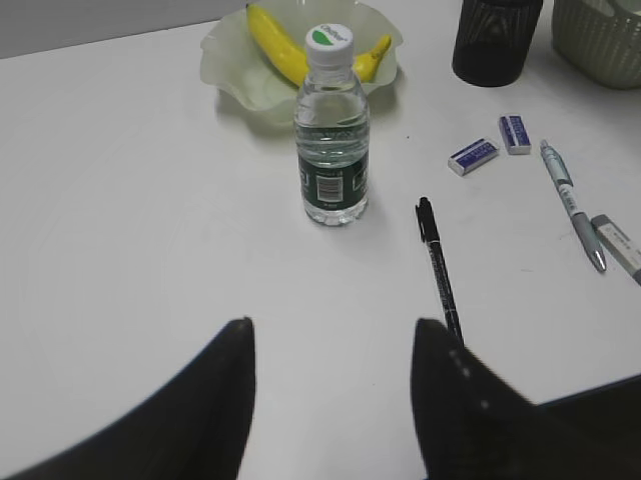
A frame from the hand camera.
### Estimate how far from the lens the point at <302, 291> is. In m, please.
about 0.397 m

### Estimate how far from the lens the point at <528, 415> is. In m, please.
about 0.078 m

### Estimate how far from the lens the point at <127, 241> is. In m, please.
about 0.439 m

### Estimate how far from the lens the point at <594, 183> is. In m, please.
about 0.452 m

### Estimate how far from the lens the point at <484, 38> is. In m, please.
about 0.508 m

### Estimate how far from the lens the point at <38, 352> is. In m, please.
about 0.377 m

